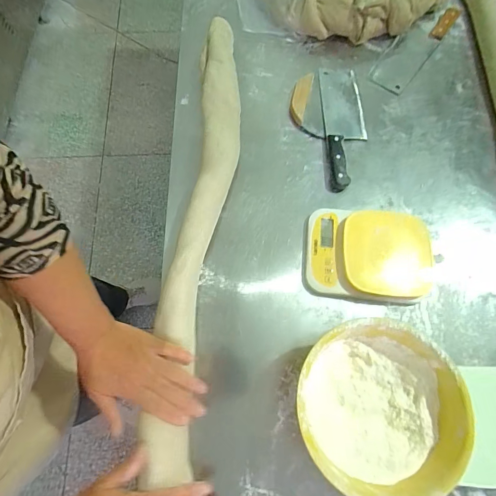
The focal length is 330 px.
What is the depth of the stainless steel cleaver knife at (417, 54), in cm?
71.8
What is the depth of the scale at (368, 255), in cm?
54.2
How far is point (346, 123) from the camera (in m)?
0.630
